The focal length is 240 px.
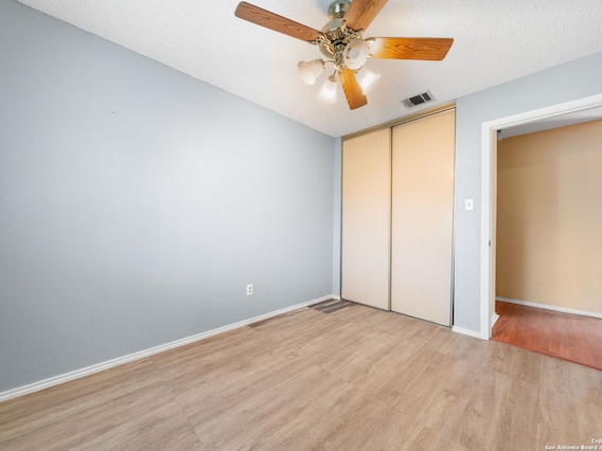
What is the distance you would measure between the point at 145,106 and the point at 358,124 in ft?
7.97

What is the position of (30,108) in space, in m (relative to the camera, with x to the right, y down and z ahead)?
(-1.74, -0.75, 1.53)

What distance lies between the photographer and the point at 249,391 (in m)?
1.61

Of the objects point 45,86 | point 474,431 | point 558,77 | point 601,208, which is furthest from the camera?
point 601,208

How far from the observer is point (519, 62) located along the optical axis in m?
2.04

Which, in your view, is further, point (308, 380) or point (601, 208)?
point (601, 208)

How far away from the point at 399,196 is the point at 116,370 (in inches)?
127

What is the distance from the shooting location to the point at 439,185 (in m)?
2.72

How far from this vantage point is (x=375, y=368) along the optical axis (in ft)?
6.14

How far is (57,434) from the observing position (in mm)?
1243

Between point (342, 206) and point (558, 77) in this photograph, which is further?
point (342, 206)

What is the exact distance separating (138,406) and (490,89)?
12.5 ft

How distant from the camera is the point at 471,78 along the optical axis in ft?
7.39

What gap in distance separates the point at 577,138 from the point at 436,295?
2.74m

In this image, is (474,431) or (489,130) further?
(489,130)

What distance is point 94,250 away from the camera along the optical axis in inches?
69.0

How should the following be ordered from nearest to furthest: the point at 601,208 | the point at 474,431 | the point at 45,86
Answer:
the point at 474,431, the point at 45,86, the point at 601,208

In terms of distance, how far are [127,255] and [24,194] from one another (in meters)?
0.70

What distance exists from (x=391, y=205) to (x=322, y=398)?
7.60ft

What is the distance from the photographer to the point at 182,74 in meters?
2.20

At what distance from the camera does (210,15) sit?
1599 mm

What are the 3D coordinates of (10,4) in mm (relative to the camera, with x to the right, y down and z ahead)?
(-1793, -1360, 1471)

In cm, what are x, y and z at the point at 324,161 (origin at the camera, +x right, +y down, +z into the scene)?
(35, -94, 361)
